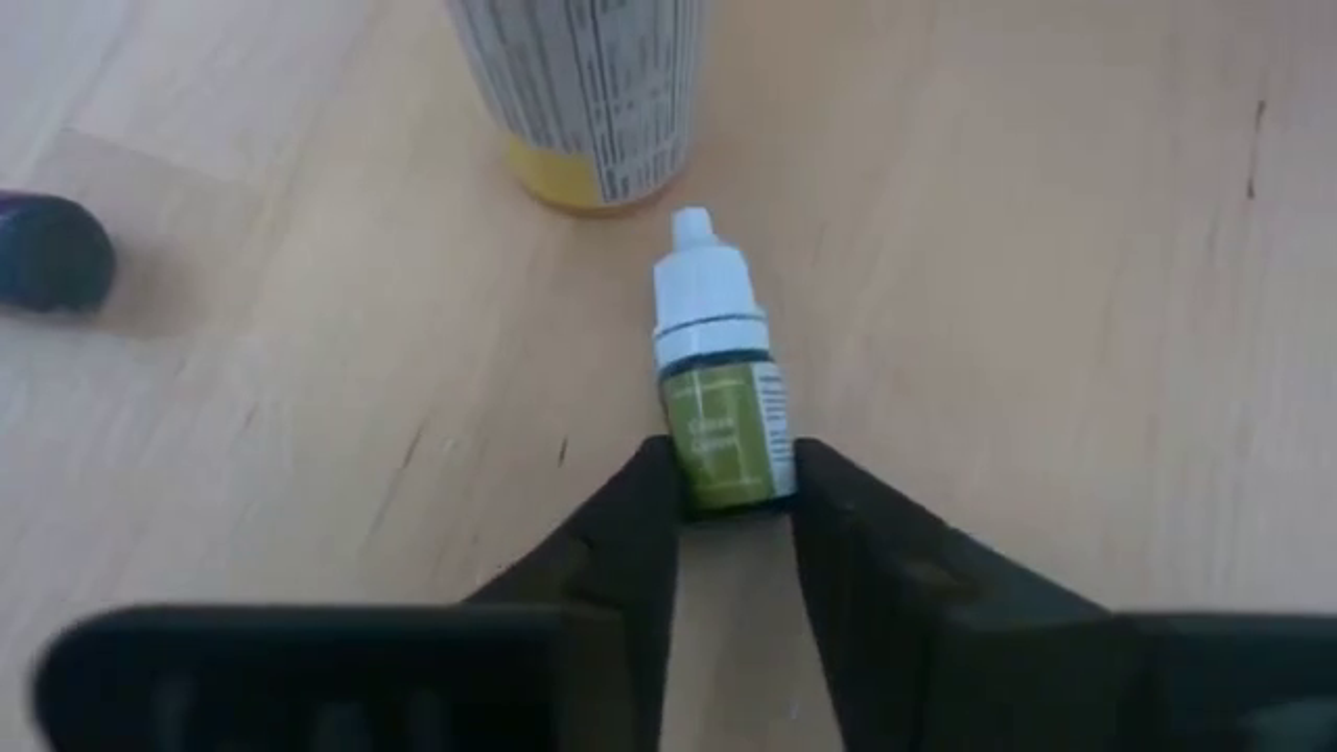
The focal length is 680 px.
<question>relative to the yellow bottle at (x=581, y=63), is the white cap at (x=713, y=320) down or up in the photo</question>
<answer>Down</answer>
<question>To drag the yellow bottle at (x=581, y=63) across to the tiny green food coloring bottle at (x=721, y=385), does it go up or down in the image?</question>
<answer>Down</answer>
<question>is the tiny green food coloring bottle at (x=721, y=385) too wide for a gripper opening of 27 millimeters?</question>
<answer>No</answer>
